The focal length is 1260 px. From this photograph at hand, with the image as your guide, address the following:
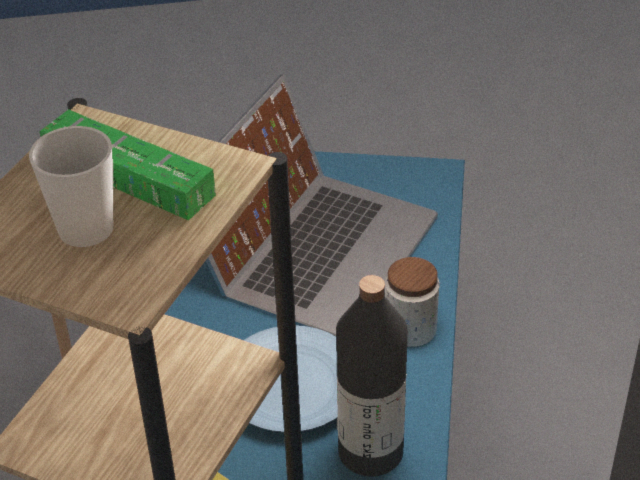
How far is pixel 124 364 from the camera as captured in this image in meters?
1.428

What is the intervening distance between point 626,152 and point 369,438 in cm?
218.2

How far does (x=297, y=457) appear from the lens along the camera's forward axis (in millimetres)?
1542

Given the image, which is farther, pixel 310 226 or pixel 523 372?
pixel 523 372

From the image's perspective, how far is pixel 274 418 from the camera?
68.31 inches

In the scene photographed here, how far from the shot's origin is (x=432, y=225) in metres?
2.031

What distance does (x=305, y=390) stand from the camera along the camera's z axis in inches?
69.93

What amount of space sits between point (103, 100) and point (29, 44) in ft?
1.376

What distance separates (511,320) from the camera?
3.101 metres

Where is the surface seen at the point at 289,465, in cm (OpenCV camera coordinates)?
(-3.7, 27.7, 155.3)

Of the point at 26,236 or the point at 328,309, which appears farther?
the point at 328,309

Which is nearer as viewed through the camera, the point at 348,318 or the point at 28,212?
the point at 28,212

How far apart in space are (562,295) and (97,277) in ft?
7.202

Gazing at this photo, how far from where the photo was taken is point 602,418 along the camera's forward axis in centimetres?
286.7

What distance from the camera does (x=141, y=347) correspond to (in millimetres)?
1064

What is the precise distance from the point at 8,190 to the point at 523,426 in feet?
6.124

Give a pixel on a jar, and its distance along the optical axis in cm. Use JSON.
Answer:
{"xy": [414, 297], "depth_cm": 177.1}

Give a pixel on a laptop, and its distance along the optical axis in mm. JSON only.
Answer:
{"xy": [322, 224], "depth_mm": 2023}

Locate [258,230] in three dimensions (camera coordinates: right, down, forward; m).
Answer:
(-0.096, -0.015, 1.972)
